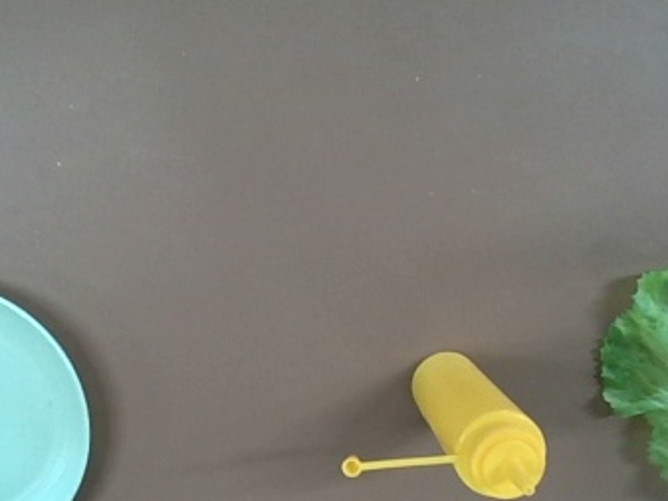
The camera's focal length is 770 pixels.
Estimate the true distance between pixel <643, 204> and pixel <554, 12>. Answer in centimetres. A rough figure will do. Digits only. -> 14
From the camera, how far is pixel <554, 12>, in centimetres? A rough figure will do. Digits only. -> 51
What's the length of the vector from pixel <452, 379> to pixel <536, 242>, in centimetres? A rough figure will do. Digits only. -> 12
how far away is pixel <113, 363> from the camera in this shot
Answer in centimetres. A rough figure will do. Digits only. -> 51
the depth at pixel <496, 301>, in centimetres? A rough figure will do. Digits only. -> 53
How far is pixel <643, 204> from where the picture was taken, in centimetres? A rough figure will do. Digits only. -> 53
